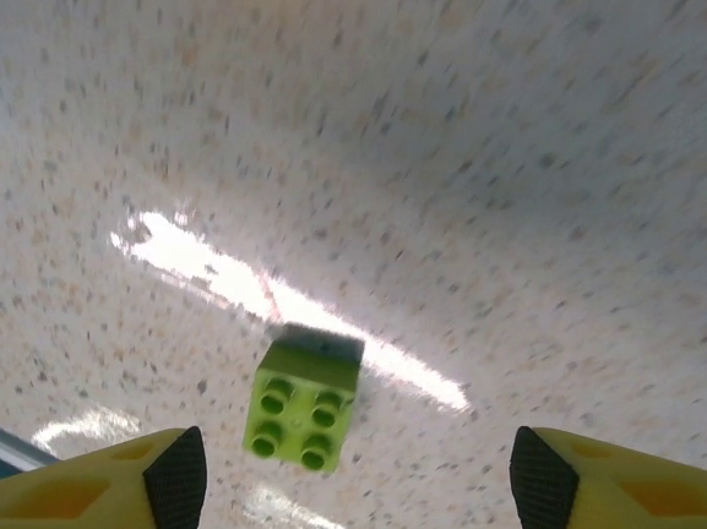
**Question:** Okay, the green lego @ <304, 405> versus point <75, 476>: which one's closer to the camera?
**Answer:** Point <75, 476>.

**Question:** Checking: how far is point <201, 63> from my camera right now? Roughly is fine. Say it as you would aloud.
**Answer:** Fourteen centimetres.

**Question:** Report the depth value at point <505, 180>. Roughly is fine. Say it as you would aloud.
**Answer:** Fourteen centimetres.

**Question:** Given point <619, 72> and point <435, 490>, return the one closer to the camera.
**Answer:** Point <619, 72>.

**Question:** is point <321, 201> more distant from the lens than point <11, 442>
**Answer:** Nope.

